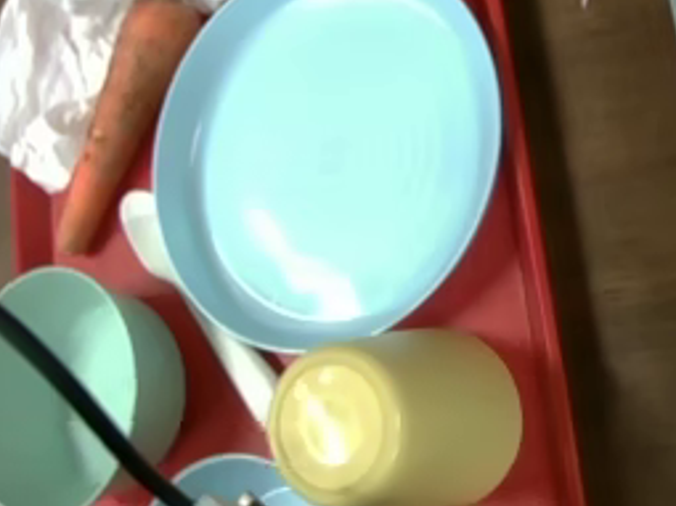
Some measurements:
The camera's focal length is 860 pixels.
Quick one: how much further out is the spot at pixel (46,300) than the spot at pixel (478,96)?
Around 0.090 m

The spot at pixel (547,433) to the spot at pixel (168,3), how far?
Around 0.273 m

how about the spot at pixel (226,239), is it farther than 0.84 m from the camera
No

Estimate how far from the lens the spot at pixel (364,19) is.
Around 0.407 m

